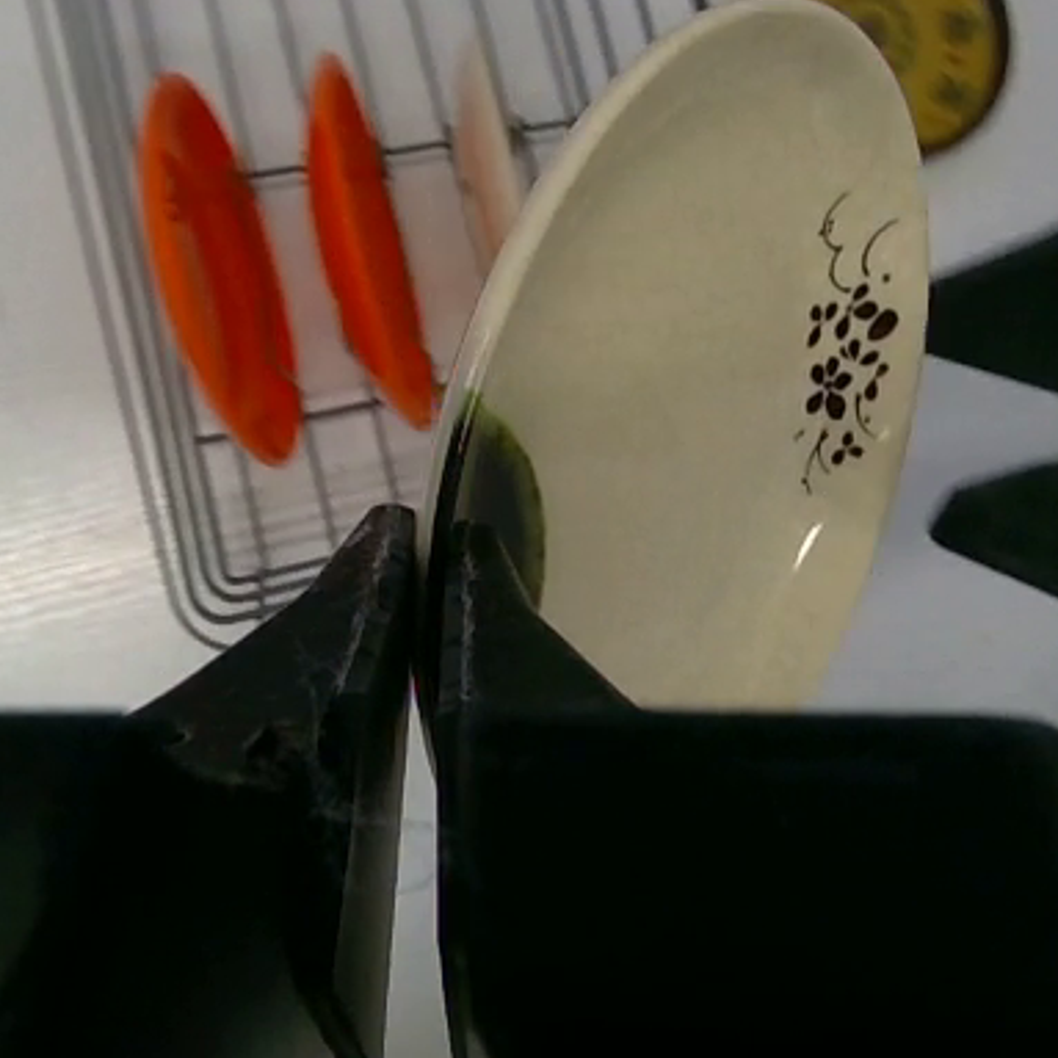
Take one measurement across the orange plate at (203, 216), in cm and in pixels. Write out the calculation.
Actual size ≈ 13.8 cm
Edge pixels: (160, 79), (269, 462)
Apparent size = sqrt((269 - 160)^2 + (462 - 79)^2) = 398 px
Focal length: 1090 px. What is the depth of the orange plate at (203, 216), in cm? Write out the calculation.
Distance = focal length * actual size / apparent size = 1090 * 13.8 / 398 = 37.8 cm
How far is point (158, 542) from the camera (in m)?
0.466
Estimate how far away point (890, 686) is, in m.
0.537
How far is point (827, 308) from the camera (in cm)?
20.5
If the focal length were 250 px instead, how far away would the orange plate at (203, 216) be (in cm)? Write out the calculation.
Distance = focal length * actual size / apparent size = 250 * 13.8 / 398 = 8.7 cm
